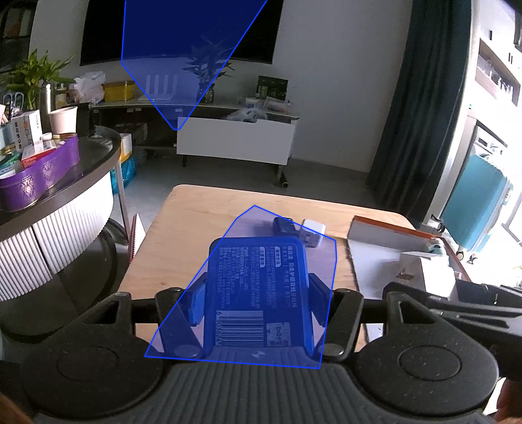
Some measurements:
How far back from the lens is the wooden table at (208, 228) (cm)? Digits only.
36.8
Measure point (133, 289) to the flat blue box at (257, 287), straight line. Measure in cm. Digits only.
20.6
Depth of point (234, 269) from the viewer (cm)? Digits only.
12.7
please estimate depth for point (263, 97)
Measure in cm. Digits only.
123.0
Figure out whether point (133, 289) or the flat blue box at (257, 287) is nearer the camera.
flat blue box at (257, 287)
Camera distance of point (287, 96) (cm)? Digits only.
127.9
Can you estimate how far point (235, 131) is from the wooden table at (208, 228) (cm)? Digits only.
80.0
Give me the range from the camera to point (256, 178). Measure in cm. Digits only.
135.2
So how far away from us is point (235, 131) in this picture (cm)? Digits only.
104.0
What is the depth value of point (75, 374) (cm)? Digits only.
4.1
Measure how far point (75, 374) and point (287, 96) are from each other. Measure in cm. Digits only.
149.1
